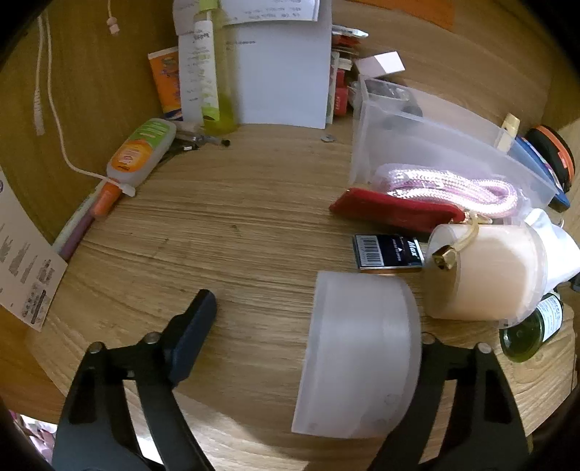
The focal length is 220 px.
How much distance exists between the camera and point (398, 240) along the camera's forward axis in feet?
0.469

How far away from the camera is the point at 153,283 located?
127mm

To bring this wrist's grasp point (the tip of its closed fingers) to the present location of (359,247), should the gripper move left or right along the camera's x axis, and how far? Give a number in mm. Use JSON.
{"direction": "right", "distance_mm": 45}

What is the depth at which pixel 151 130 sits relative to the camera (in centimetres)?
20.8

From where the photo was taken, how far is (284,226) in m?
0.160

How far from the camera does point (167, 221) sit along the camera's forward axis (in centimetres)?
16.3

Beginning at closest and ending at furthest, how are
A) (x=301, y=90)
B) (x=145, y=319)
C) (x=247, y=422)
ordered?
(x=247, y=422) < (x=145, y=319) < (x=301, y=90)

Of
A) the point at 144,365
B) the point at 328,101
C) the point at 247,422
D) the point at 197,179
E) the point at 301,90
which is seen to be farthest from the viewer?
the point at 328,101

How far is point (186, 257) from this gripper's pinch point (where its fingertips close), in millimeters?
75

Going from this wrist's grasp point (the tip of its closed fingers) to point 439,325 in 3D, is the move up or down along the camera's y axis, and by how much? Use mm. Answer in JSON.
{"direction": "down", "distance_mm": 21}

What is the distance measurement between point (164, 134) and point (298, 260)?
221 millimetres

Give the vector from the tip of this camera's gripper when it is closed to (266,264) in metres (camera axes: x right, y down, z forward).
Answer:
(-0.015, -0.017, 0.009)

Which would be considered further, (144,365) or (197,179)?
(197,179)

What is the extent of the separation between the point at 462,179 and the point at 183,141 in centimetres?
28.9

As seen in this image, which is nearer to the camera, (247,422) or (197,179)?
(247,422)

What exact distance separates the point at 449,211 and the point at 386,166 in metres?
0.049

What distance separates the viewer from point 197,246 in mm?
148

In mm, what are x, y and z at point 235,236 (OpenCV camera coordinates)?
(-39, 0, 154)

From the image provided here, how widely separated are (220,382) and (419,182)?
0.512 feet

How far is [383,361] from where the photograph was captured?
6.0 centimetres

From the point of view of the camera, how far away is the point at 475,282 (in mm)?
75

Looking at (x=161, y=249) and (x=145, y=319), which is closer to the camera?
(x=145, y=319)

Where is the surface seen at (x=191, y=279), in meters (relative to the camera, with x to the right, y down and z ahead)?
(-0.063, 0.028, 0.130)

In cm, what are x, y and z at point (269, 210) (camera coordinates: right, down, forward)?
(-1.6, -1.9, 17.1)

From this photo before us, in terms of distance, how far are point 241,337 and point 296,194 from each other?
0.120m

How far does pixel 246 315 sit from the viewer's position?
117 millimetres

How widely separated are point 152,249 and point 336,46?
297mm
